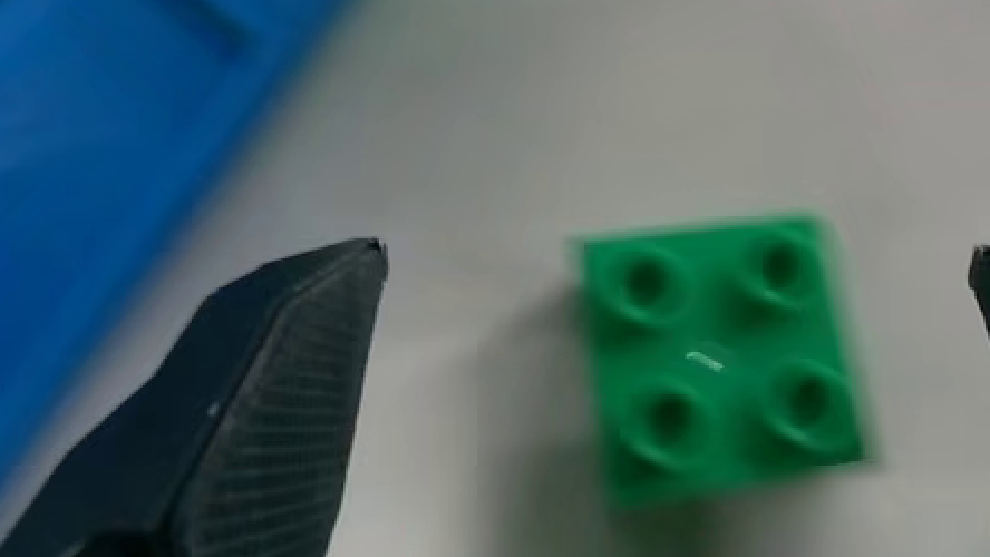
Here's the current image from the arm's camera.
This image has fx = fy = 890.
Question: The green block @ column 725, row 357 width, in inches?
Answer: 1.2 inches

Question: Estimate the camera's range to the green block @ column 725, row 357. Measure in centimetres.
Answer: 10.6 centimetres

